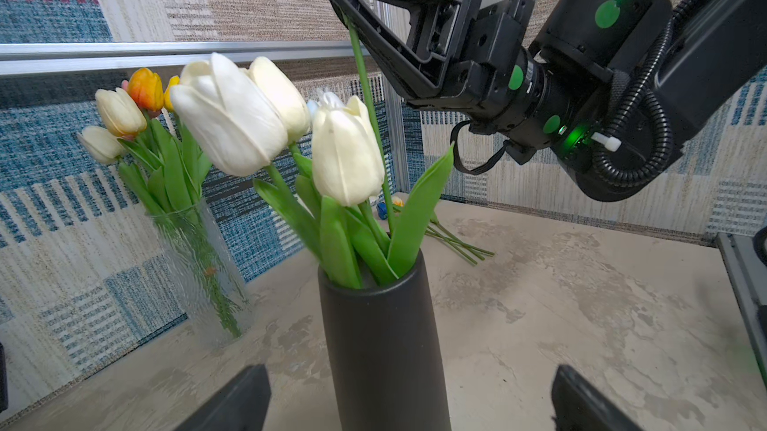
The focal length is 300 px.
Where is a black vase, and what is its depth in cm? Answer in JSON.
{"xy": [384, 350], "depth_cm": 18.3}
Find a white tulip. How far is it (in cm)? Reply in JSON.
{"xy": [234, 122], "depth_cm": 11.9}
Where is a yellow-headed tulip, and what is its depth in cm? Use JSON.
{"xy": [145, 81], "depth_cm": 35.0}
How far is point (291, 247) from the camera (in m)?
0.691
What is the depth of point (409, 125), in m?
0.883
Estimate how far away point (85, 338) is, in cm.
43.5
